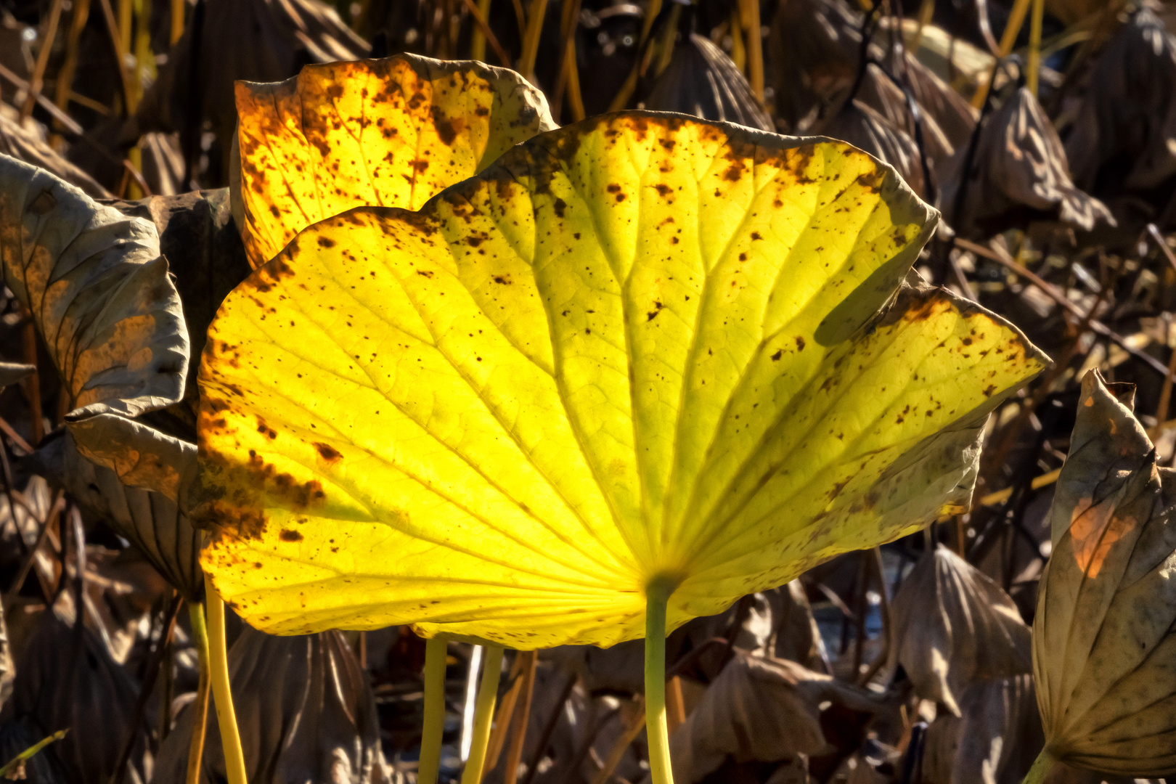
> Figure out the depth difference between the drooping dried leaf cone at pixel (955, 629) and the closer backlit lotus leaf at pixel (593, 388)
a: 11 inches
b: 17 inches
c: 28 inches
b
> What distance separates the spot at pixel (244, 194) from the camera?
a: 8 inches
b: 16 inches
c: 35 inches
c
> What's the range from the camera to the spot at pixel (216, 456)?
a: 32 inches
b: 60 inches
a
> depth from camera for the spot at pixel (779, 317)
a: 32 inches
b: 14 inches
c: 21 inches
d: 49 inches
a
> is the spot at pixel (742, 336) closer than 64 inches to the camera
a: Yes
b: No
a
